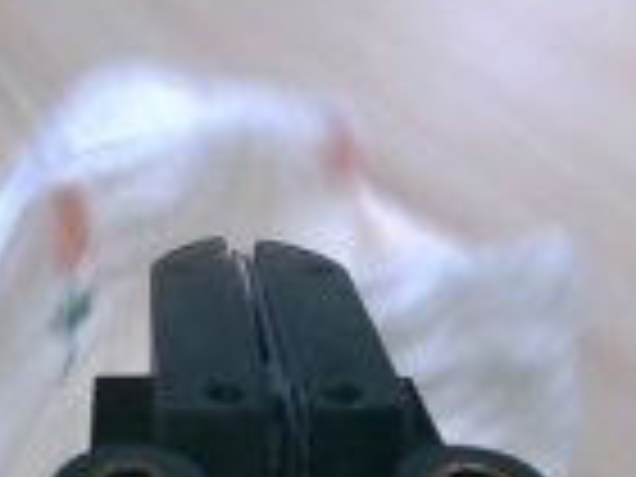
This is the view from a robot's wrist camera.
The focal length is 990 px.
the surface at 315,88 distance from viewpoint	285 mm
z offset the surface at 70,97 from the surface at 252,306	185 mm
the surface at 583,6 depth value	304 mm
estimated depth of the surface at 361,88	285 mm
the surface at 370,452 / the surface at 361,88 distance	213 mm
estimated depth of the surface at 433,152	269 mm
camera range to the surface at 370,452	80 mm
